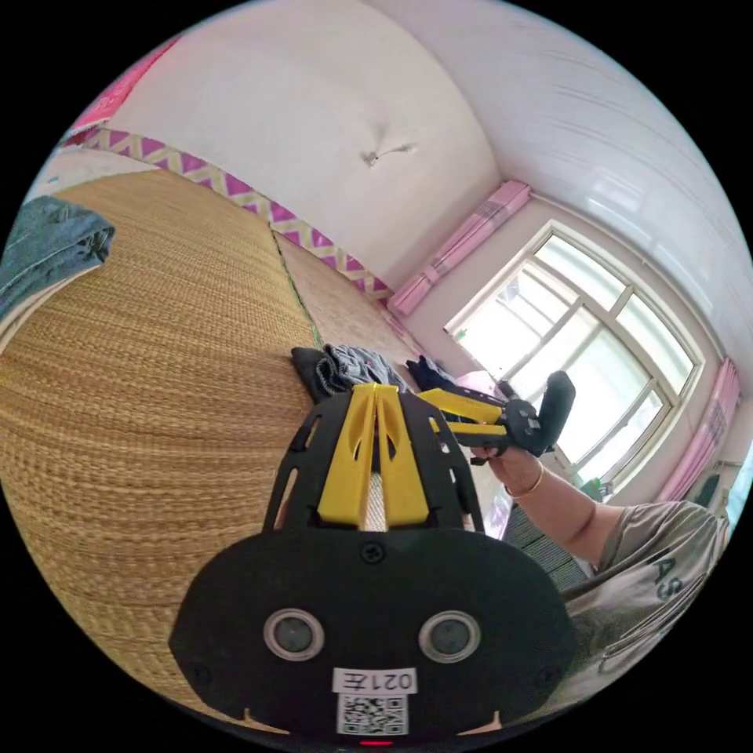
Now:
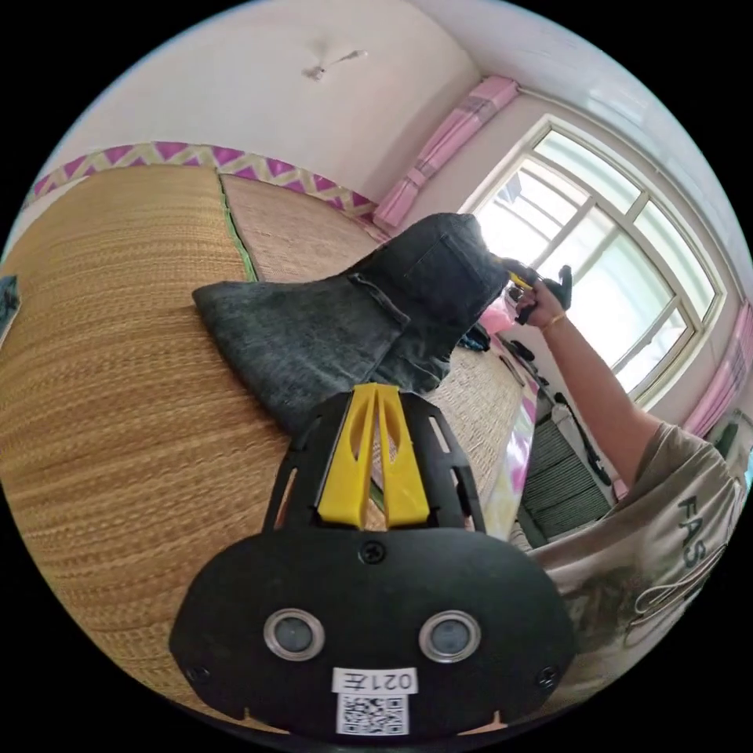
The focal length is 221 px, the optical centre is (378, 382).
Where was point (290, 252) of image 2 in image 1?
[340, 330]
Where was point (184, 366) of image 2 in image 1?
[293, 410]
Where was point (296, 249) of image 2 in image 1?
[343, 327]
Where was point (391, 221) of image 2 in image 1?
[404, 309]
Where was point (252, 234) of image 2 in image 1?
[309, 305]
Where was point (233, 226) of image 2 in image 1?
[295, 291]
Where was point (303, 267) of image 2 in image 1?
[352, 346]
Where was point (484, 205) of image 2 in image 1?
[487, 303]
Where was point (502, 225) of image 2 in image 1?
[501, 322]
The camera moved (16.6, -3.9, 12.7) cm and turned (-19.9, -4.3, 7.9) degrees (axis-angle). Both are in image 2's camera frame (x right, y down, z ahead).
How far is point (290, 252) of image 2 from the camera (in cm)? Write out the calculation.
Match in image 1: (340, 330)
Lens distortion: too large to triangulate
Depth ≈ 66.6 cm
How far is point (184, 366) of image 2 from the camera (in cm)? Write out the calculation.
Match in image 1: (293, 410)
Lens distortion: too large to triangulate
Depth ≈ 25.3 cm
